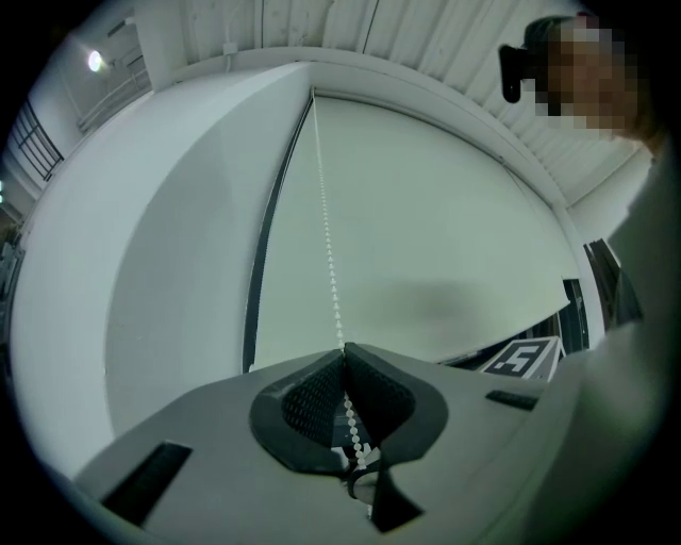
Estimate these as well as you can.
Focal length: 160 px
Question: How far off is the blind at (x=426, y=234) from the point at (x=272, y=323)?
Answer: 0.372 m

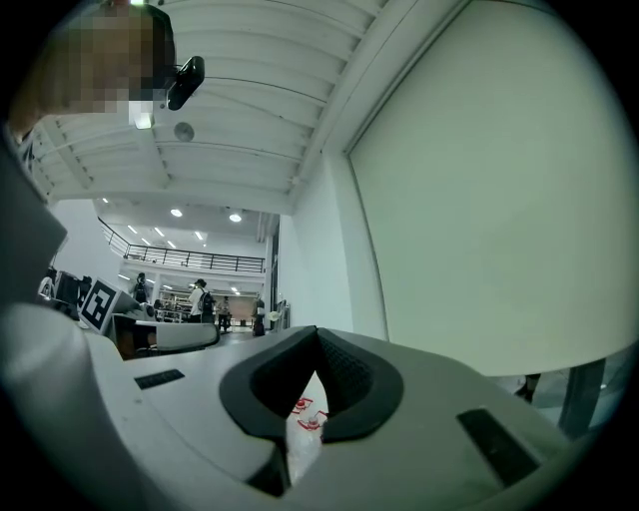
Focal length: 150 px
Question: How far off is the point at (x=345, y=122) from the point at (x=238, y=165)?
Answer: 1.270 m

